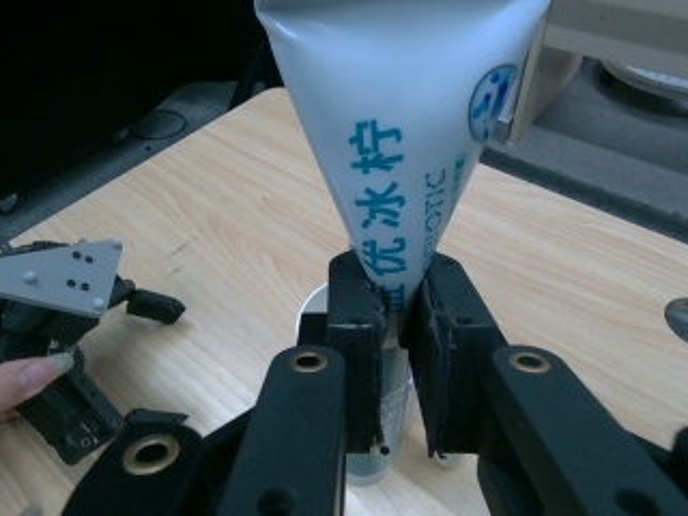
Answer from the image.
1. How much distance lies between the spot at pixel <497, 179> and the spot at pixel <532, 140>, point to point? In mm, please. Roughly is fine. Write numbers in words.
One thousand two hundred twelve millimetres
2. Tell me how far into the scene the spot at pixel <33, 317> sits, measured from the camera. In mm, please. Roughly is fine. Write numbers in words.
Two hundred fifty-five millimetres
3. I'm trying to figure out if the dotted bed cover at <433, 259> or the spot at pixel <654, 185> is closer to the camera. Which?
Dotted bed cover not visible
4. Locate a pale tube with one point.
<400, 119>
